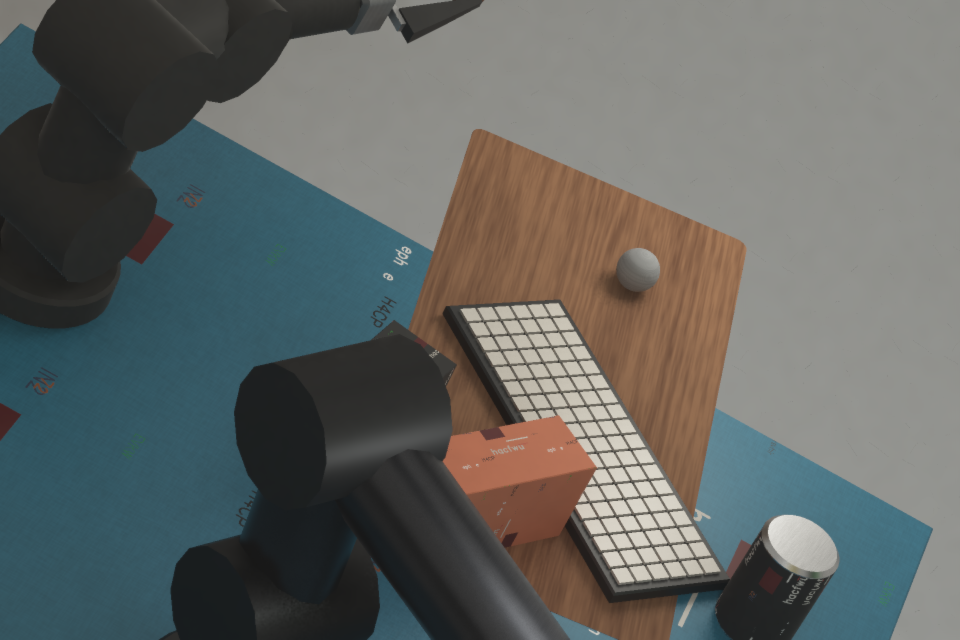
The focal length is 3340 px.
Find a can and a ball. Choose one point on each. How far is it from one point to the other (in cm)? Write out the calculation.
Can: at (777, 580), depth ≈ 289.2 cm
Ball: at (638, 269), depth ≈ 323.4 cm
Difference across the image ≈ 29.4 cm
Depth difference = 323.4 − 289.2 = 34.2 cm
Total distance = √(difference across the image² + depth difference²) = √(29.4² + 34.2²) = 45.1 cm
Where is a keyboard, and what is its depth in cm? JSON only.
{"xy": [628, 478], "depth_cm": 303.1}
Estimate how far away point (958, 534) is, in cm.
423.9
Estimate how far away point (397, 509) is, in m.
2.436
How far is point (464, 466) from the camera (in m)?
2.846
